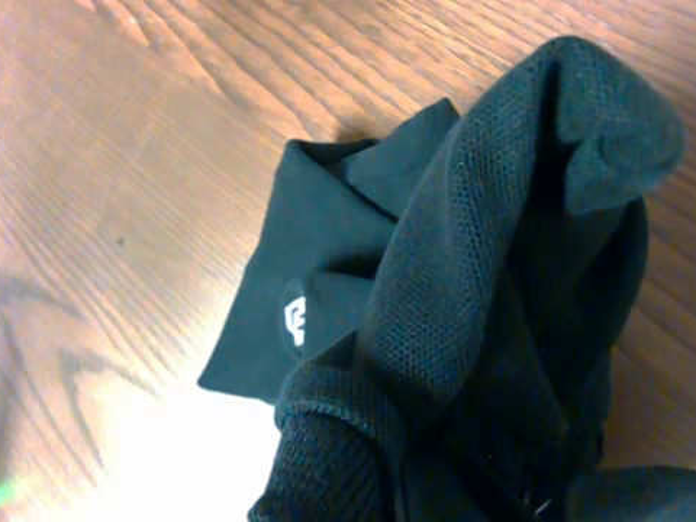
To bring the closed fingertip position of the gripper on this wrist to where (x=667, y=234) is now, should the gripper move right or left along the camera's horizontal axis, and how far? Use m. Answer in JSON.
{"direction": "right", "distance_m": 0.146}

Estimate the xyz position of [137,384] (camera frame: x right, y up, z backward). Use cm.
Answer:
(-13.9, -8.2, -31.7)

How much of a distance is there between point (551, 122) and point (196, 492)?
0.975 ft

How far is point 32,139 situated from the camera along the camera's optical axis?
0.36 metres

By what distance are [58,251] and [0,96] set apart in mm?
141

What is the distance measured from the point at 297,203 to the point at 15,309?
10.39 inches

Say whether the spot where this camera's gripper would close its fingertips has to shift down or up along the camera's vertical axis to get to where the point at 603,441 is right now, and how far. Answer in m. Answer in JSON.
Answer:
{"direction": "down", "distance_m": 0.050}

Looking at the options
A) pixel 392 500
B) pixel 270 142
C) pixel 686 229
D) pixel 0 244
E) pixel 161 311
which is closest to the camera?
pixel 392 500

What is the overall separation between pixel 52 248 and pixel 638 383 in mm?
382

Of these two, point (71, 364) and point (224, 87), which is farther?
point (71, 364)

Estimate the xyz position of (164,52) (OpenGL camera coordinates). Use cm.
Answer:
(-12.4, 14.1, -32.3)

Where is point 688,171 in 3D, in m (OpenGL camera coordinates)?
(0.159, 0.042, -0.211)

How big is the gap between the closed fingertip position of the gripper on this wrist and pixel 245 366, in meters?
0.18

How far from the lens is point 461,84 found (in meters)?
0.25

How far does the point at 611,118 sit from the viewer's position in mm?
92

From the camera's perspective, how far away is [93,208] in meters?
0.34

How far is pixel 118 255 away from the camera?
1.075ft

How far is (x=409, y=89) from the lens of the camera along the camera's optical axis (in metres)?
0.26

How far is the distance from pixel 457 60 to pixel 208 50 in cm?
16.4

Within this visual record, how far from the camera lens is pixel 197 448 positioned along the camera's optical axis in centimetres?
29.8

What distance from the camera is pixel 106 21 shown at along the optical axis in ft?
1.12

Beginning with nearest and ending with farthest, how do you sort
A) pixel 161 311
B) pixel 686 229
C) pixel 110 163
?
1. pixel 686 229
2. pixel 161 311
3. pixel 110 163

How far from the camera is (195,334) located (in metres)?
0.30

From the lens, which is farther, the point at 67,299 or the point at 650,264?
the point at 67,299

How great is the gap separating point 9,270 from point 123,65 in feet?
0.58

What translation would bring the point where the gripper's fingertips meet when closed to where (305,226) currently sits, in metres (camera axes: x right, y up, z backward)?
(-0.025, 0.051, -0.136)

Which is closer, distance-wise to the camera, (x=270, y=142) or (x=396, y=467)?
(x=396, y=467)
